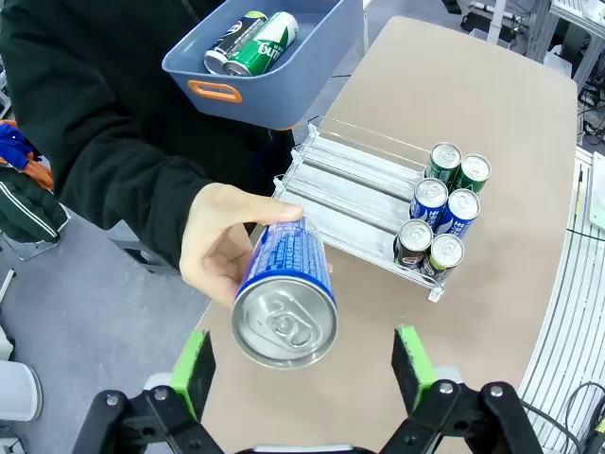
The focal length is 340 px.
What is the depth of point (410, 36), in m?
0.82
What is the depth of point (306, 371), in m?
0.56
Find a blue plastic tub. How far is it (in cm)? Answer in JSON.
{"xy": [274, 99], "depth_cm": 35.8}
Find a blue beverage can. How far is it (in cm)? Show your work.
Location: (427, 205)
Edges: (414, 196), (444, 207)
Size in pixels = √((444 − 414)² + (207 − 196)²) = 32 px
True size ≈ 4.8 cm
Distance from the camera = focal length × true size / size in pixels = 340 × 4.8 / 32 = 51.0 cm
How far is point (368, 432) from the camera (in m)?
0.50
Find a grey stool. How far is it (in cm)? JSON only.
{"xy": [123, 236], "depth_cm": 130.3}
